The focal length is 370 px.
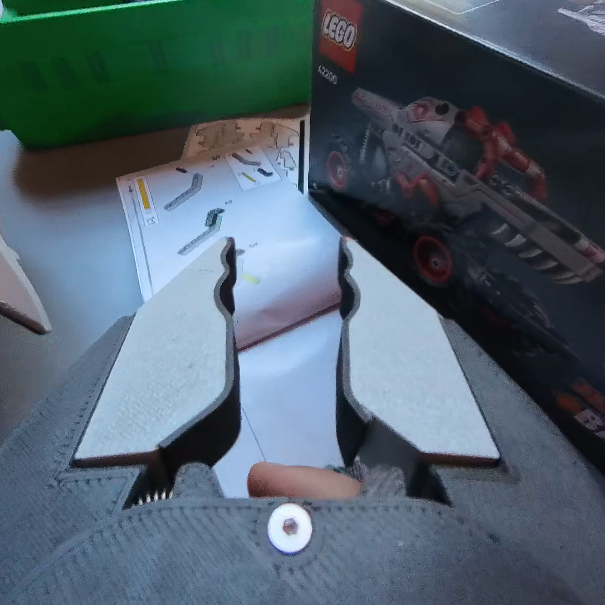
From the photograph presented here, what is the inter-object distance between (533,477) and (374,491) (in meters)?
0.03

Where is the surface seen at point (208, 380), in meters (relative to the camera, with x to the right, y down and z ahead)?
(-0.020, 0.016, 0.077)

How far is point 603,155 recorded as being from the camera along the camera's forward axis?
11.4 centimetres

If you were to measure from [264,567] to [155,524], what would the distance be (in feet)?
0.05

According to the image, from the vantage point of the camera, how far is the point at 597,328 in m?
0.15

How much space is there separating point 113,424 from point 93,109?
31.9 centimetres

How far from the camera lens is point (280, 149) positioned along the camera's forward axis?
0.31 meters

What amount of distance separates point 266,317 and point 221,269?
101mm

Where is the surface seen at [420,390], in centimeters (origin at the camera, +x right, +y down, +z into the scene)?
(2.4, 1.7, 7.7)

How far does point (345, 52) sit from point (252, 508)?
19.9 centimetres

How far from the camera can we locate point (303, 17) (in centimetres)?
27.5

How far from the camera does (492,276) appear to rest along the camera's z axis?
175 mm

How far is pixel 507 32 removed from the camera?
0.13 meters

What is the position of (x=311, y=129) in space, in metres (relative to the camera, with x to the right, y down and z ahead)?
(0.005, -0.116, 0.236)

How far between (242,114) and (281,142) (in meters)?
0.06

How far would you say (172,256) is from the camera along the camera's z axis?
0.779 feet

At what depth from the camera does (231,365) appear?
0.08m

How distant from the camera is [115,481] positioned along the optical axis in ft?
0.20
